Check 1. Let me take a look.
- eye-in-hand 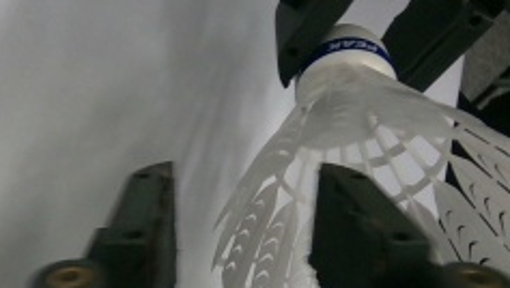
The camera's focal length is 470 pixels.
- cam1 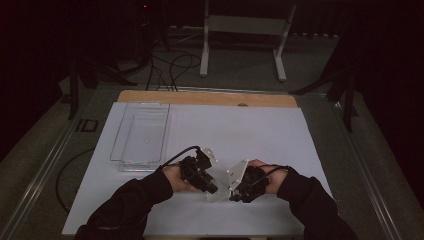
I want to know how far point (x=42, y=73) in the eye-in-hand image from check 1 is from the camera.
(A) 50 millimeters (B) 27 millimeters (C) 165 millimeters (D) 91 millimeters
(C)
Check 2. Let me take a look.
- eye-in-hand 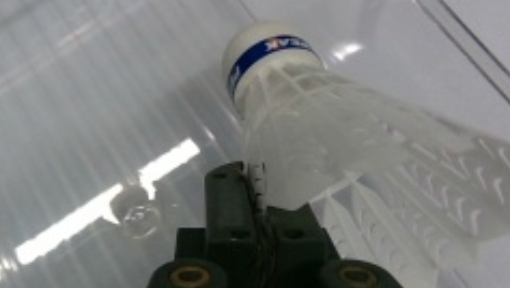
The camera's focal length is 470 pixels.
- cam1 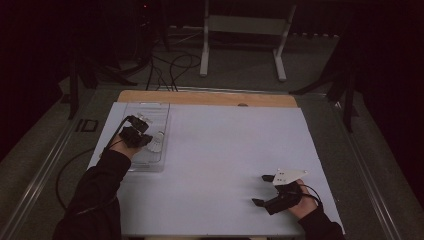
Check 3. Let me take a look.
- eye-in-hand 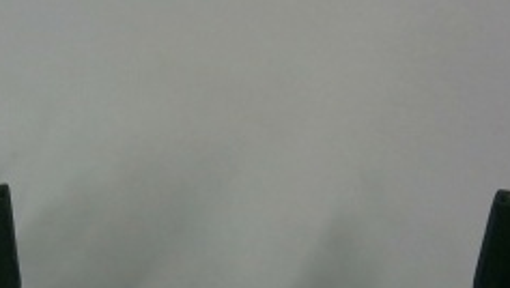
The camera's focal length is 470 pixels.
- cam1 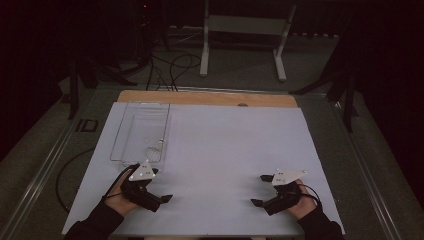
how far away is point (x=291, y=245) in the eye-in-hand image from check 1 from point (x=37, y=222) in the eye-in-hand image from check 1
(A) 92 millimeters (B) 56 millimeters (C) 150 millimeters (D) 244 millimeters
(A)
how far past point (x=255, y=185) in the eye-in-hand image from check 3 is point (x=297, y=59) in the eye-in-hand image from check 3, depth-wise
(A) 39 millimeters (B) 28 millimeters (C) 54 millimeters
(A)
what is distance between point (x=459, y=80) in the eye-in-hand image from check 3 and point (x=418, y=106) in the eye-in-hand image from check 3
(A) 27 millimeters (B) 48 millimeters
(A)
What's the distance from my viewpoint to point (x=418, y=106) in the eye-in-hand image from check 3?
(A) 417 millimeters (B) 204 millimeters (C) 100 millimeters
(B)
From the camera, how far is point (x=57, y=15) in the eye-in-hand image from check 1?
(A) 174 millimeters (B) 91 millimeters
(A)
